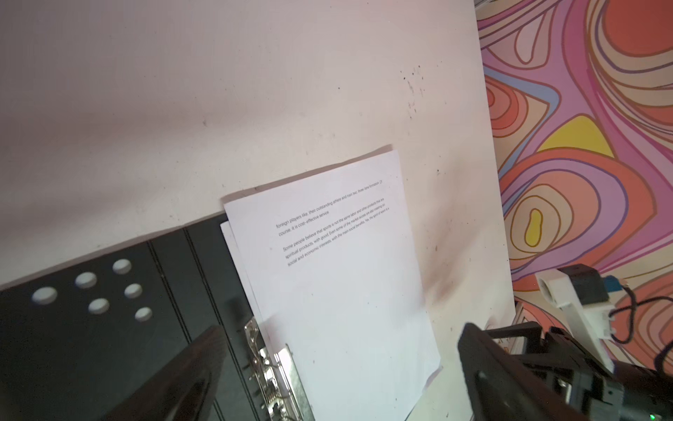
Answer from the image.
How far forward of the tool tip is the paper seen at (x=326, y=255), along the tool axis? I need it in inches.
around 4.8 inches
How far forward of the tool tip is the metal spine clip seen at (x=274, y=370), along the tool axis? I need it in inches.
around 2.1 inches
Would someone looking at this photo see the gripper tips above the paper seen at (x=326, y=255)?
no
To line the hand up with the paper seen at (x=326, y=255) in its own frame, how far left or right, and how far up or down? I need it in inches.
left by 0.3 inches, down by 2.0 inches
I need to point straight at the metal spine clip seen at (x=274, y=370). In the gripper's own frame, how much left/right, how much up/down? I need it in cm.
left by 4.9 centimetres, down by 10.6 centimetres
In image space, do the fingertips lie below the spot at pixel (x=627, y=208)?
yes
